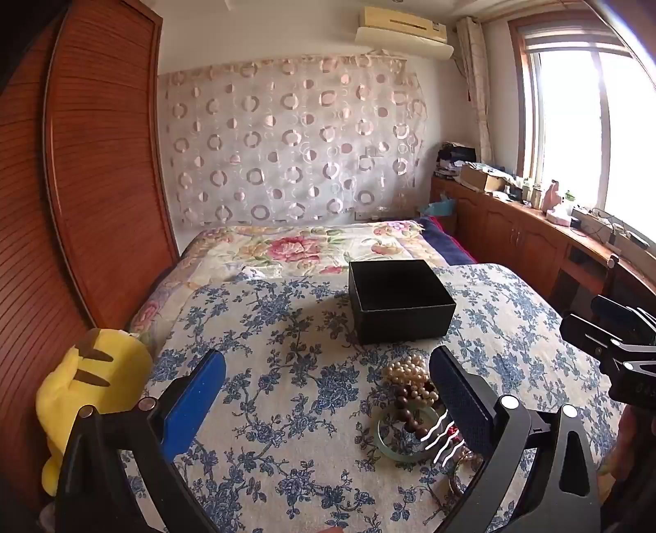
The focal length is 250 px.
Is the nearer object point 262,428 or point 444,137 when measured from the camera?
point 262,428

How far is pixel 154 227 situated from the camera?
1.00 metres

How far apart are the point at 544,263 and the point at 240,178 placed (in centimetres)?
229.6

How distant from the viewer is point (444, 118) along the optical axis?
6.019 feet

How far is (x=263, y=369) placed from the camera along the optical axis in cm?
28.7

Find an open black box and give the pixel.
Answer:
(400, 301)

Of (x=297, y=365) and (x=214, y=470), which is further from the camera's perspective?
(x=297, y=365)

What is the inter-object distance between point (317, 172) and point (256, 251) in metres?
1.11

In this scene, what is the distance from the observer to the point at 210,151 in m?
1.76

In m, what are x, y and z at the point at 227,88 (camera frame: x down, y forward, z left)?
(-1.559, 1.503, 0.816)

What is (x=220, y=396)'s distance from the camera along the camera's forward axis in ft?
0.81

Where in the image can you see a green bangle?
[396, 445]

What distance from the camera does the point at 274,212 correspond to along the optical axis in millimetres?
2129

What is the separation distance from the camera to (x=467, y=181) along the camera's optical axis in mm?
1675

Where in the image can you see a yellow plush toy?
(90, 390)

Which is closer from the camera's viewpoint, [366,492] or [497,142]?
[366,492]

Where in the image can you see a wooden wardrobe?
(82,164)

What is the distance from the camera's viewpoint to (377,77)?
1.60m

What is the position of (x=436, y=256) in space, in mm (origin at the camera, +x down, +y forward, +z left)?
(-114, 1170, -541)

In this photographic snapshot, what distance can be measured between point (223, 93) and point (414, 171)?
1.82m

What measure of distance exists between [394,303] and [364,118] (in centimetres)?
198.2
